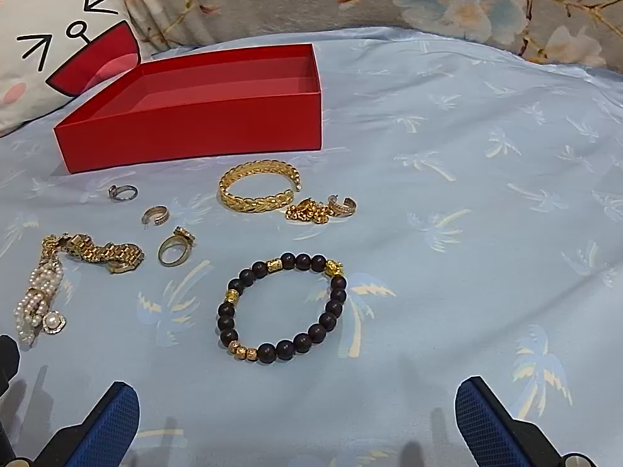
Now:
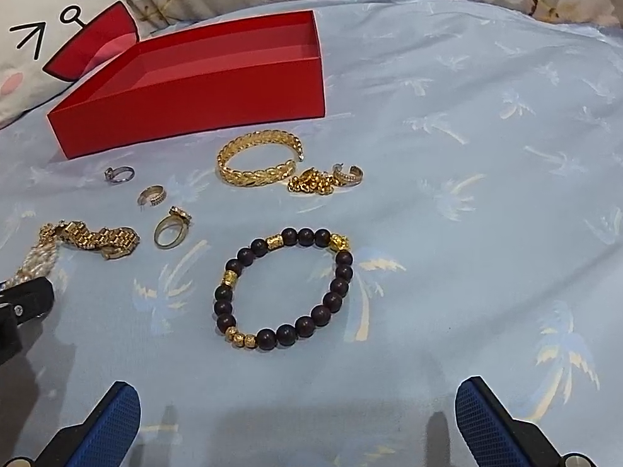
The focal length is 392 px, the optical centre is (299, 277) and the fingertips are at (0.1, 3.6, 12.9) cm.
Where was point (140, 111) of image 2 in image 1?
[144, 132]
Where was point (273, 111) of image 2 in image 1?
[272, 141]
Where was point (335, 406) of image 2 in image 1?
[331, 414]
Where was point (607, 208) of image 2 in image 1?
[584, 242]
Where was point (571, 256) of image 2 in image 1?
[549, 285]
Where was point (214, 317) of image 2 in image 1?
[217, 332]
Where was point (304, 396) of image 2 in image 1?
[302, 404]
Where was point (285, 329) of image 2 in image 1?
[284, 345]
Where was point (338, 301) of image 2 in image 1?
[333, 320]
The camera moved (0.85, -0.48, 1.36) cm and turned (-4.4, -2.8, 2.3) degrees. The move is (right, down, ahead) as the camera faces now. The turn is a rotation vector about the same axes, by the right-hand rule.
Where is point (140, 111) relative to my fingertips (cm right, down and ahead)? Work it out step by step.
In image 1: (144, 132)
Lens distortion: too large to triangulate
Estimated depth ≈ 27.7 cm
Right of the camera ≈ -12.8 cm
Down from the camera ≈ -13.4 cm
Offset = (right, down, depth) - fingertips = (-12.8, -13.4, 27.7) - (0.1, 3.6, 12.9) = (-12.9, -17.0, 14.8) cm
Between the fingers? no
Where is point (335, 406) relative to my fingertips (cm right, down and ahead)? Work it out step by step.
In image 1: (331, 414)
Lens distortion: small
Corrected for the turn = (331, 414) rotated by (4.4, 2.8, -2.3) degrees = (354, 380)
Parallax in y = 380 - 406 = -26 px
Pixels from centre = 380 - 277 = 103 px
Depth = (focal length * move down - pixels from centre * move ahead) / parallax = (392 * (-0.48) - 103 * 1.36) / (-26) = (-188.16 - 140.08) / (-26) = -328.24 / (-26) = 12.6 cm
Right of the camera ≈ 1.2 cm
Down from the camera ≈ 4.3 cm
Offset = (right, down, depth) - fingertips = (1.2, 4.3, 12.6) - (0.1, 3.6, 12.9) = (1.1, 0.7, -0.3) cm
Between the fingers? yes
